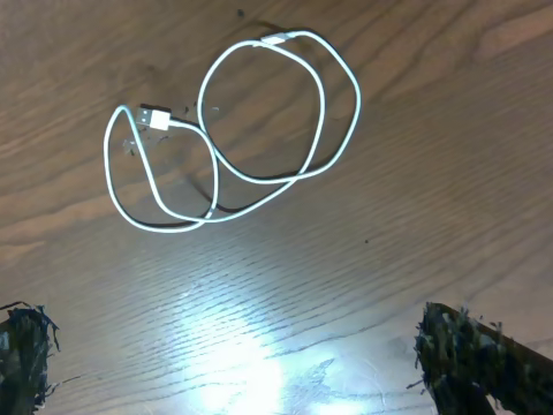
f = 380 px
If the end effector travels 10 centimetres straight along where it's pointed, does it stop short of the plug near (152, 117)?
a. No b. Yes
b
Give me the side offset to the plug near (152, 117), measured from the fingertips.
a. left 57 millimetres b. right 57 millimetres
a
